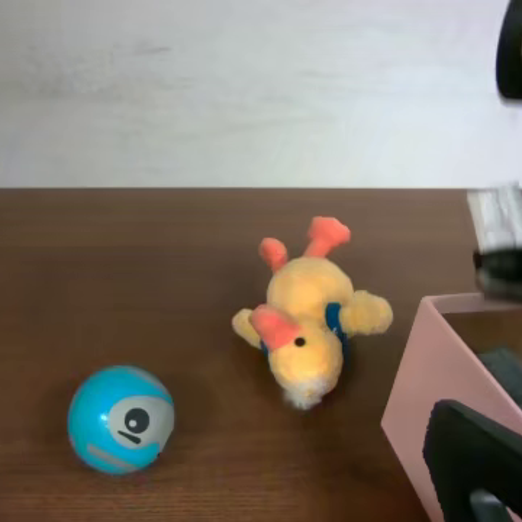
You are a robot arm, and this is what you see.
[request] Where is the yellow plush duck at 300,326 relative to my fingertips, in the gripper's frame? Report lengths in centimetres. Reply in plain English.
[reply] Go 6.2 cm right, 10.4 cm down and 19.1 cm forward.
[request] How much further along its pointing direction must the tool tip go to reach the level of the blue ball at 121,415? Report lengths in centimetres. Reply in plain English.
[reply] Still 11.0 cm.
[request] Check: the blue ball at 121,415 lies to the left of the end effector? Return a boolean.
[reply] true
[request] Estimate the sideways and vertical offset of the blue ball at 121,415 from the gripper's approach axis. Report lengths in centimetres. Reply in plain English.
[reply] Aligning the claw with the blue ball at 121,415 in gripper coordinates takes 4.4 cm left and 10.4 cm down.
